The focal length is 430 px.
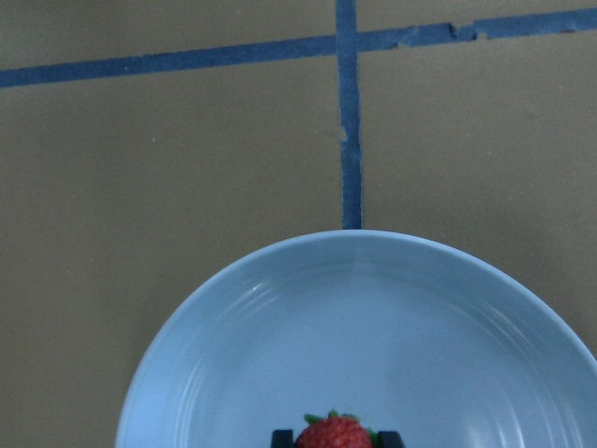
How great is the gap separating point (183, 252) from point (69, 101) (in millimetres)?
103

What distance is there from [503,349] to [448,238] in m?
0.051

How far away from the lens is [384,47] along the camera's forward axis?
20.3 cm

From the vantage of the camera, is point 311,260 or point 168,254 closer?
point 311,260

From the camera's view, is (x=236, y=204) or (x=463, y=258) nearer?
(x=463, y=258)

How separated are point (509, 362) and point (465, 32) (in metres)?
0.147

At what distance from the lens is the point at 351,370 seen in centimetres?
19.2

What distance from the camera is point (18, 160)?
9.05 inches

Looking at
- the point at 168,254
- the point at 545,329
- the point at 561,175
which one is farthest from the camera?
the point at 168,254

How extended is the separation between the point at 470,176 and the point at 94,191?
0.603 ft

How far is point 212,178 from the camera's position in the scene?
212 millimetres

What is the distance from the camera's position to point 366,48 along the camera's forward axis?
205 mm

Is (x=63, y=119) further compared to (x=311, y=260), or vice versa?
(x=63, y=119)

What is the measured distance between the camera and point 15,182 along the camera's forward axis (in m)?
0.229

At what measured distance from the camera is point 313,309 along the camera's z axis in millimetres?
194

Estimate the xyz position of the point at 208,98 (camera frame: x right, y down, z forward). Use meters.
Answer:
(-0.046, -0.062, 0.215)

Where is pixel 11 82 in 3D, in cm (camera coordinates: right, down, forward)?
(-15.7, -7.6, 23.4)

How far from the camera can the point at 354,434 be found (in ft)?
0.450

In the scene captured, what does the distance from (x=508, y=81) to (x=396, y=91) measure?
49 mm

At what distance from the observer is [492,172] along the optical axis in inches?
7.54

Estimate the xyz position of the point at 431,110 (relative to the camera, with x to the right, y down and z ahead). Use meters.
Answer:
(0.060, -0.051, 0.198)

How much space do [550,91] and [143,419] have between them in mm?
229

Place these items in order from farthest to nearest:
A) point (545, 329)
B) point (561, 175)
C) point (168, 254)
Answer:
point (168, 254) > point (561, 175) > point (545, 329)
